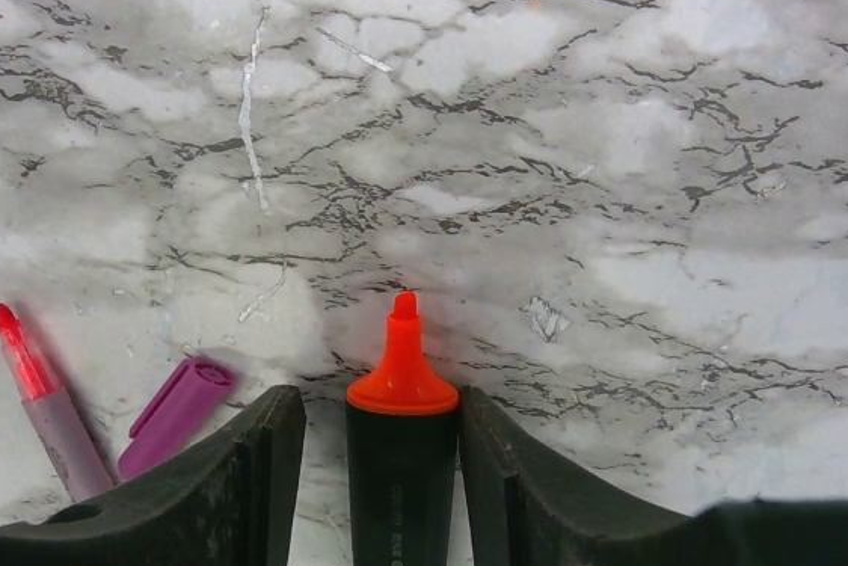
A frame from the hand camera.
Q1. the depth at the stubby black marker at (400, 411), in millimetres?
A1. 138mm.

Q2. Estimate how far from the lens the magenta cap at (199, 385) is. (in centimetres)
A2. 14.8cm.

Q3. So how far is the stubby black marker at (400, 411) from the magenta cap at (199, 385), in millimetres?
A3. 52mm.

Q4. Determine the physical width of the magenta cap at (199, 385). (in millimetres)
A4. 14mm.

